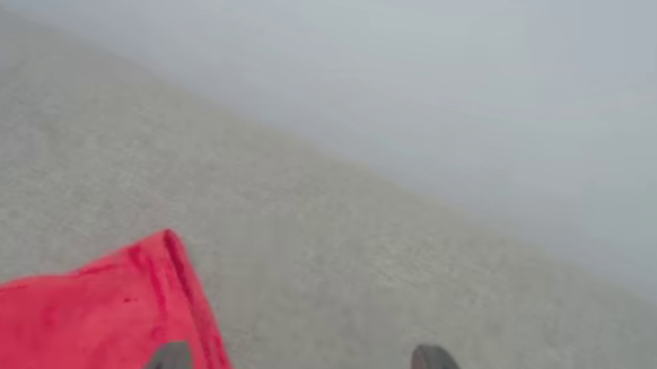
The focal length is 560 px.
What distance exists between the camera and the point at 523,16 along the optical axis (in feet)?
1.303

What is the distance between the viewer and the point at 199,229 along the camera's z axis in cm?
29.0

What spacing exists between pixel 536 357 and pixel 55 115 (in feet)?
0.984

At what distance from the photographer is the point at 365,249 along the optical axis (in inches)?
12.00

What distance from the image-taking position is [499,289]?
308 millimetres

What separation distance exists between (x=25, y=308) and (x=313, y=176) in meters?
0.171

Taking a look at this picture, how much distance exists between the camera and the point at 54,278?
253mm

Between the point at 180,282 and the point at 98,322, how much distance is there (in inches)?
1.65

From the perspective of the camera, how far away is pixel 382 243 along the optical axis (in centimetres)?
31.1

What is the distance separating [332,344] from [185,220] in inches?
3.99

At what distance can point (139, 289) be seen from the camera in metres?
0.258

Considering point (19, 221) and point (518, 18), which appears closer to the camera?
point (19, 221)

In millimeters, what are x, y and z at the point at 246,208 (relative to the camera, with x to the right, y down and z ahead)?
(-45, 13, 307)

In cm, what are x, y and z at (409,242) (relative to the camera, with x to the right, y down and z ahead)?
(4.5, 3.3, 31.7)

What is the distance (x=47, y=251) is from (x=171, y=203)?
0.217 ft

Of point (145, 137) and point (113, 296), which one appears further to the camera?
point (145, 137)

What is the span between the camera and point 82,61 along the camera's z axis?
371mm

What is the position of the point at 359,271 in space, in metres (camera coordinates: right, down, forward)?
(0.016, 0.046, 0.294)

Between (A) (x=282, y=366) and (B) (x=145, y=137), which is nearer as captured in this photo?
(A) (x=282, y=366)

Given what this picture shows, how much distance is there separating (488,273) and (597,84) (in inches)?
7.01

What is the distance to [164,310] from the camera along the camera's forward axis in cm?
25.3
